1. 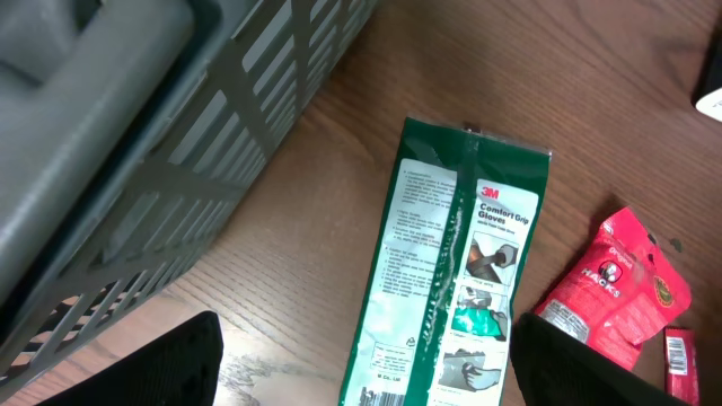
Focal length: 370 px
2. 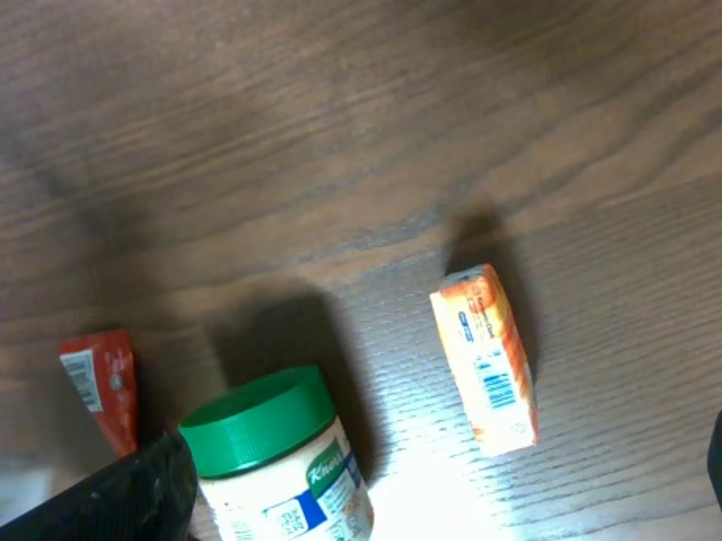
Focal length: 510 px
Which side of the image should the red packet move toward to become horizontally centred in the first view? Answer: Left.
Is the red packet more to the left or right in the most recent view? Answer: Left.
